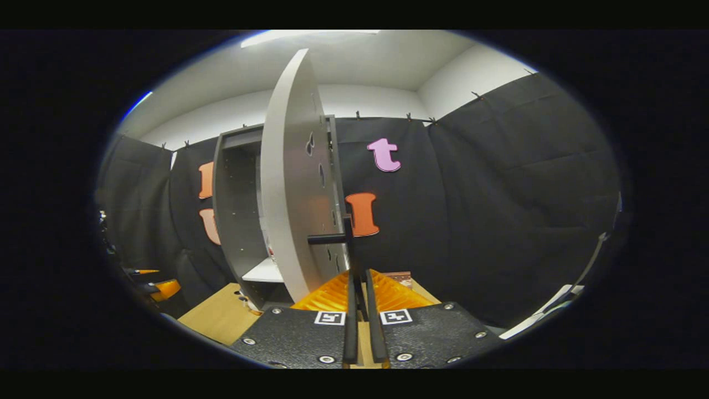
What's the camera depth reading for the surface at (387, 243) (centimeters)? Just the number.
102.8
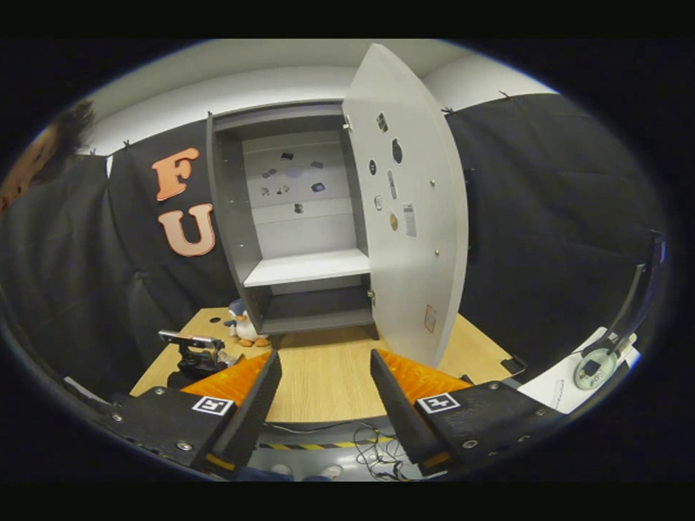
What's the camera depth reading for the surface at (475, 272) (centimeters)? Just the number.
112.9
